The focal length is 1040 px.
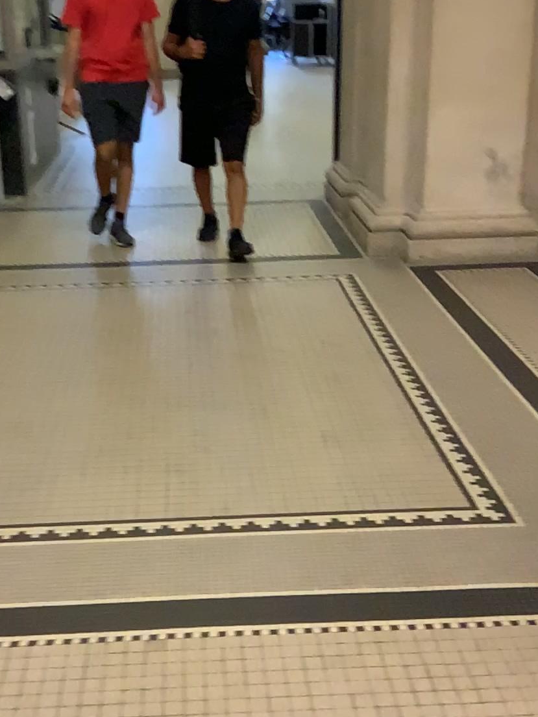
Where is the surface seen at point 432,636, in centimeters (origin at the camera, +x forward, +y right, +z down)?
(244, 37, 64)

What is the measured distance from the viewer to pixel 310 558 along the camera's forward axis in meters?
2.76

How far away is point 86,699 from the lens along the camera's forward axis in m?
2.21

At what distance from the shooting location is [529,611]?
8.33 feet

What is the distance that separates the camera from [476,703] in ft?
7.24

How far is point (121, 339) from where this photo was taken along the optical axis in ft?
14.6

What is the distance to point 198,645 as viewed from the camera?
240 cm

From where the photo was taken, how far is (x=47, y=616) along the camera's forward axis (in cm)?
250

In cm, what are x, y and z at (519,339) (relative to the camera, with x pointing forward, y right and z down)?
(442, 105, -8)

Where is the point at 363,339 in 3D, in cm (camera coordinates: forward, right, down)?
(443, 40, -8)

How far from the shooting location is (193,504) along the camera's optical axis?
120 inches

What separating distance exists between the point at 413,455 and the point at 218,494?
668mm

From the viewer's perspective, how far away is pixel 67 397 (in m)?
3.83
